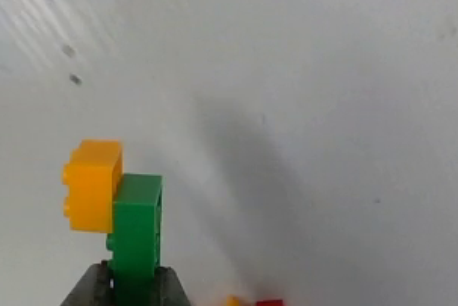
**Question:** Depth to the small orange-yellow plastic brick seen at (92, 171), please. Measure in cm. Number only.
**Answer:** 12.7

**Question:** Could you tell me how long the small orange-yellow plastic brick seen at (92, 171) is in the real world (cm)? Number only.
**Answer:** 2.1

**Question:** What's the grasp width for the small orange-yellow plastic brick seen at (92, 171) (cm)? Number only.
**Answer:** 1.2

